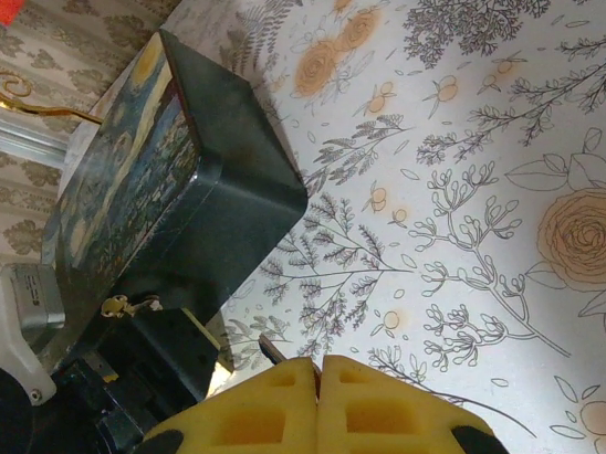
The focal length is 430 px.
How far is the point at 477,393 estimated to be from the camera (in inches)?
7.11

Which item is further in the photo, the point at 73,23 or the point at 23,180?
the point at 23,180

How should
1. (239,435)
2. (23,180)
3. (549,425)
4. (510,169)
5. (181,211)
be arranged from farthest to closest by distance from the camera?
(23,180) → (181,211) → (510,169) → (549,425) → (239,435)

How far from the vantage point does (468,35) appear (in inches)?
8.88

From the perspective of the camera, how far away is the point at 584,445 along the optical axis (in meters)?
0.15

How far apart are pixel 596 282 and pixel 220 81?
27.7cm

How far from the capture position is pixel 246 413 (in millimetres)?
72

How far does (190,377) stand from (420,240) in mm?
143

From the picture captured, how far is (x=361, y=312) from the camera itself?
234 millimetres

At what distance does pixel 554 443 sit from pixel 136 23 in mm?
676

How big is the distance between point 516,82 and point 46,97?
79.0cm

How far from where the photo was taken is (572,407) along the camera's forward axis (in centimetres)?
15.5

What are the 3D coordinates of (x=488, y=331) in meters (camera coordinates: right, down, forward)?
(0.079, 0.045, 0.183)

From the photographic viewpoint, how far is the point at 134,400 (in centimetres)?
21.0

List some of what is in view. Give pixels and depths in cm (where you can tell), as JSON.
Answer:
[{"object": "box", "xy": [175, 194], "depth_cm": 23.6}, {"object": "key", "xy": [274, 350]}]

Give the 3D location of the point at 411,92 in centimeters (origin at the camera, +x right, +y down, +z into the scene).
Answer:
(6.3, -7.8, 24.5)

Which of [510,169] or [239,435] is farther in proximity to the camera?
[510,169]

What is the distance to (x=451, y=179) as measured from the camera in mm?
213
